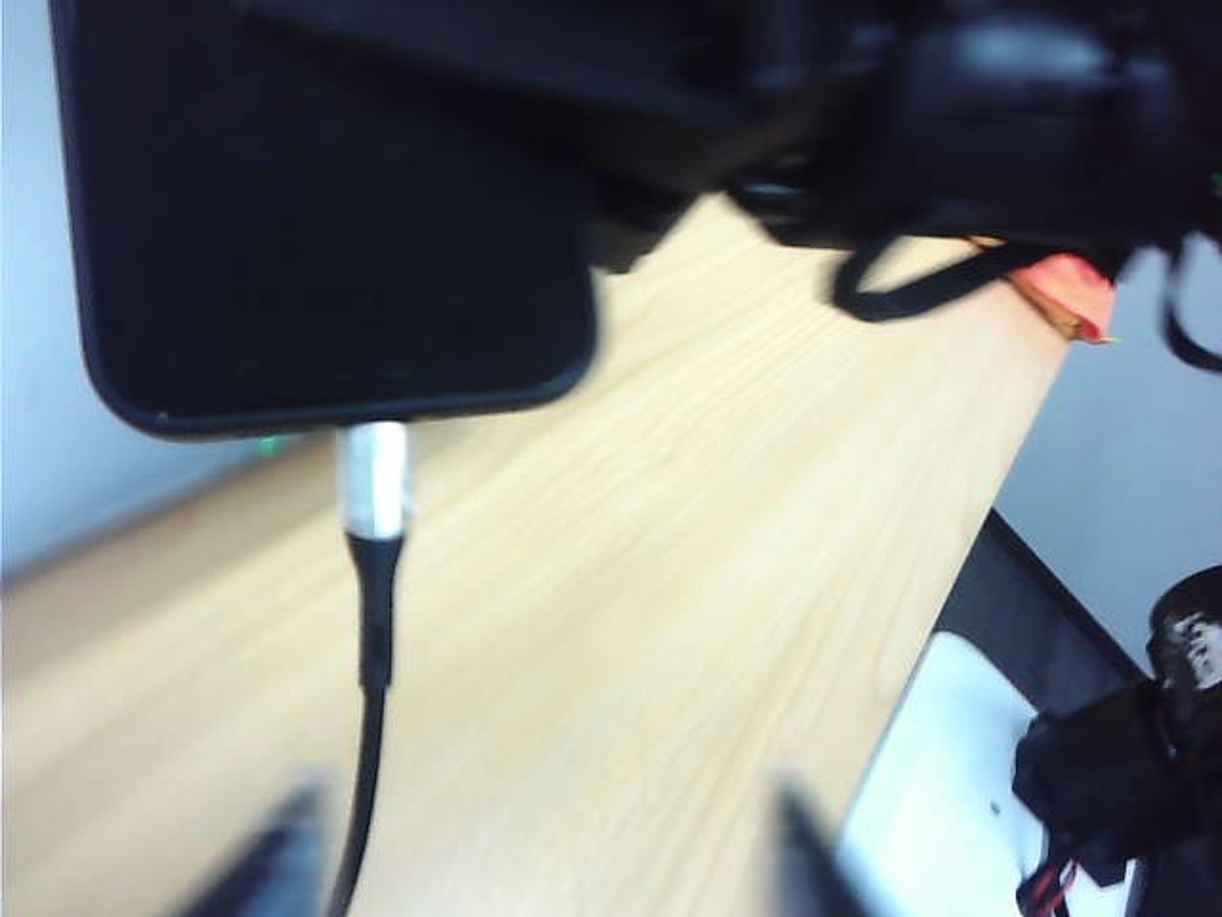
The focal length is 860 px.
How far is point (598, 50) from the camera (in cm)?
14.1
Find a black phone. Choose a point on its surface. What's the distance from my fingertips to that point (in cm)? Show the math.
Where the fingertips would meet: pixel (542, 808), depth ≈ 9.5 cm
Black phone: pixel (312, 247), depth ≈ 13.6 cm
Ahead = object depth − fingertip depth = 13.6 − 9.5 = 4.1 cm
Right of the fingertips ≈ -4.0 cm
Down from the fingertips ≈ -7.1 cm
Straight-line distance = √(ahead² + right² + down²) = √(4.1² + (-4.0)² + (-7.1)²) = 9.1 cm
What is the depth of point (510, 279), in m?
0.145
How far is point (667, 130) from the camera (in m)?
0.142
